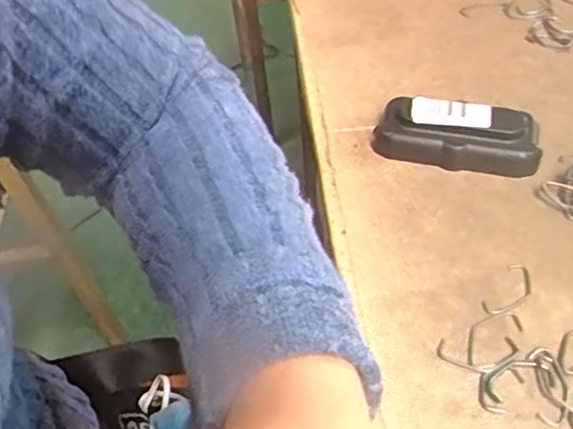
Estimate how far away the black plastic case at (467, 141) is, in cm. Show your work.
Opposite edges: (372, 132), (542, 152)
Actual size ≈ 11.9 cm
Size in the image = sqrt((542 - 372)^2 + (152 - 132)^2) = 171 px
Focal length ≈ 580 px
Distance from the camera = focal length * actual size / size in the image = 580 * 11.9 / 171 = 40.4 cm
